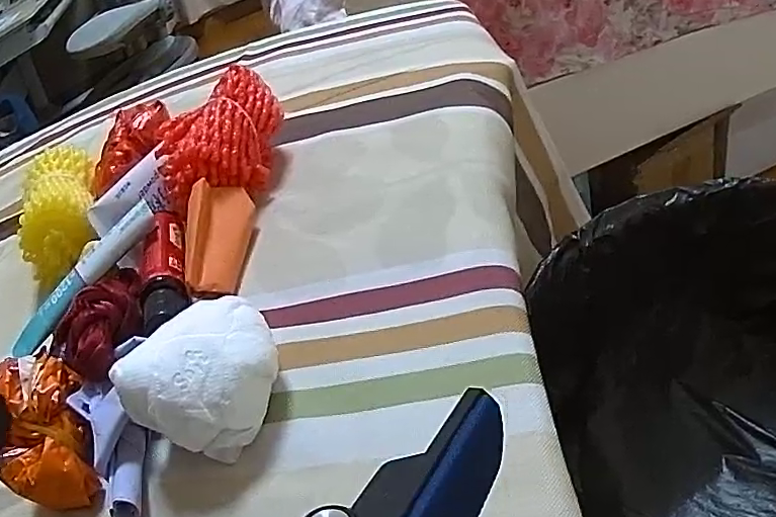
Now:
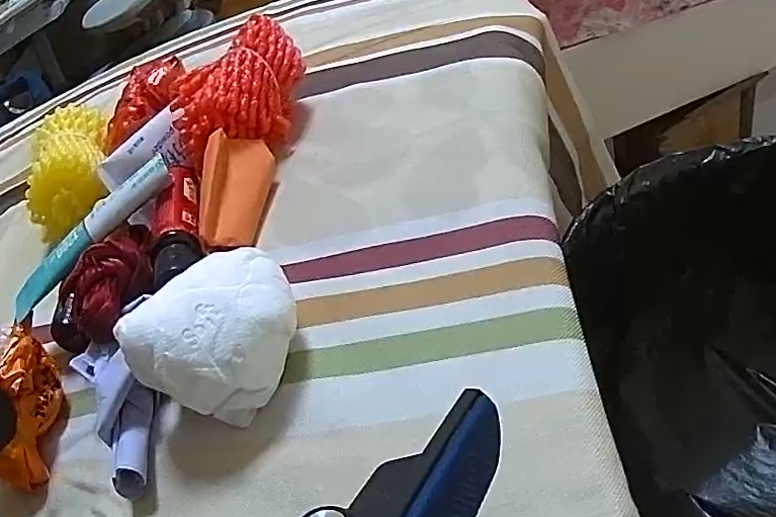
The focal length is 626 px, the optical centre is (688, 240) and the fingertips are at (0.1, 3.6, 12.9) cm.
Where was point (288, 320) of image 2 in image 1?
[270, 364]
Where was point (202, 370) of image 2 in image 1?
[192, 411]
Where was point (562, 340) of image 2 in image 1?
[523, 384]
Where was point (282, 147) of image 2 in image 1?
[262, 194]
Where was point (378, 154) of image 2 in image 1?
[353, 202]
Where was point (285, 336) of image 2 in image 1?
[268, 379]
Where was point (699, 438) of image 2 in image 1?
[665, 470]
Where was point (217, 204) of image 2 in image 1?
[201, 251]
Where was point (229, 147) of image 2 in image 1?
[211, 195]
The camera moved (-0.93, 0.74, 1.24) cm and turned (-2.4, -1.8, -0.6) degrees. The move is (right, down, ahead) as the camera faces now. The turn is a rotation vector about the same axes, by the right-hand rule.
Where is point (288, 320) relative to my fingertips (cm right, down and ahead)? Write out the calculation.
Match in image 1: (270, 364)
Lens distortion: too large to triangulate
Depth by eye: about 15.4 cm
Right of the camera: about -11.6 cm
Down from the camera: about 2.3 cm
Offset = (right, down, depth) - fingertips = (-11.6, 2.3, 15.4) - (0.1, 3.6, 12.9) = (-11.7, -1.3, 2.5) cm
Between the fingers? no
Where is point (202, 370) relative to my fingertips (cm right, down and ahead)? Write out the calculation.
Match in image 1: (192, 411)
Lens distortion: too large to triangulate
Depth by eye: about 12.5 cm
Right of the camera: about -12.8 cm
Down from the camera: about 3.4 cm
Offset = (right, down, depth) - fingertips = (-12.8, 3.4, 12.5) - (0.1, 3.6, 12.9) = (-12.9, -0.2, -0.4) cm
Between the fingers? no
